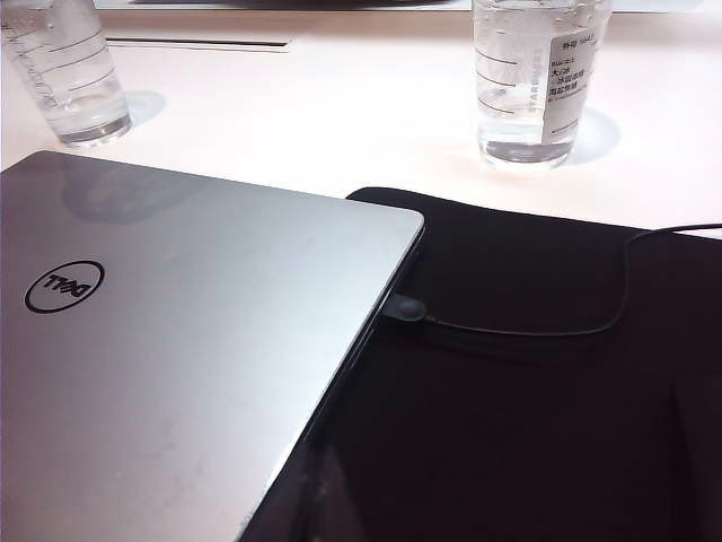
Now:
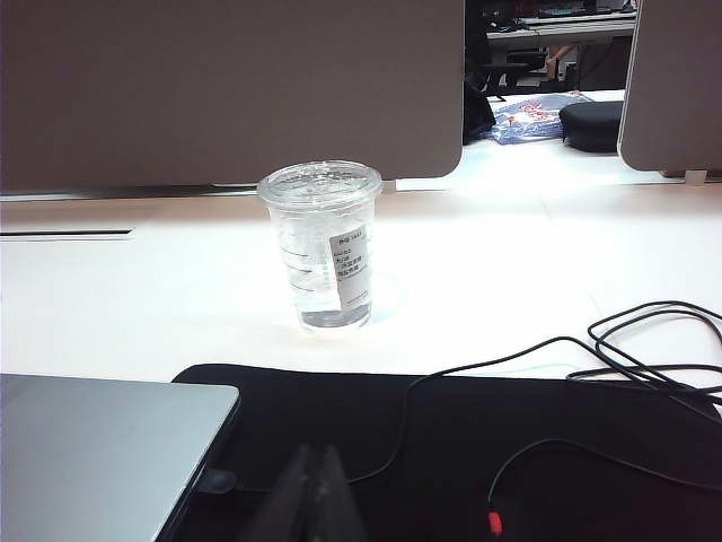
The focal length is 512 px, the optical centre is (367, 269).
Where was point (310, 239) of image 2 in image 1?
[525, 40]
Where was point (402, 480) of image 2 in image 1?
[627, 344]
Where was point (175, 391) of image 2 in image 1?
[352, 208]
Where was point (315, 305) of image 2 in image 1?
[507, 133]
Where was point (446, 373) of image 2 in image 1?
[677, 230]
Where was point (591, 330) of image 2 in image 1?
out of view
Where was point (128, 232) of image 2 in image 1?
[284, 44]
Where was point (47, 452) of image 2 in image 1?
[226, 252]
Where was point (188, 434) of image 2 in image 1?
[372, 254]
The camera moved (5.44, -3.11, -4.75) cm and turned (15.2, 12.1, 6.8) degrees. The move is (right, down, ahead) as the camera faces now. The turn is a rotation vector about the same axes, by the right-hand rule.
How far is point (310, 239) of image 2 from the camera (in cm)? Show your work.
Same point in image 1: (525, 40)
Lens distortion: small
Corrected for the turn = (525, 40) rotated by (-15.2, -12.1, -6.8) degrees = (387, 185)
Disparity in x = 387 − 310 = 77 px
Pixels from centre = 387 − 367 = 20 px
Depth = (focal length × move right − pixels from centre × move ahead) ÷ disparity = (512 × 5.44 − 20 × (-4.75)) ÷ 77 = (2785.28 − (-95)) ÷ 77 = 2880.28 ÷ 77 = 37.4 cm
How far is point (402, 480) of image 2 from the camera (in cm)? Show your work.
Same point in image 1: (627, 344)
Lens distortion: small
Corrected for the turn = (627, 344) rotated by (-15.2, -12.1, -6.8) degrees = (529, 453)
Disparity in x = 529 − 402 = 127 px
Pixels from centre = 529 − 367 = 162 px
Depth = (focal length × move right − pixels from centre × move ahead) ÷ disparity = (512 × 5.44 − 162 × (-4.75)) ÷ 127 = (2785.28 − (-769.5)) ÷ 127 = 3554.78 ÷ 127 = 28.0 cm
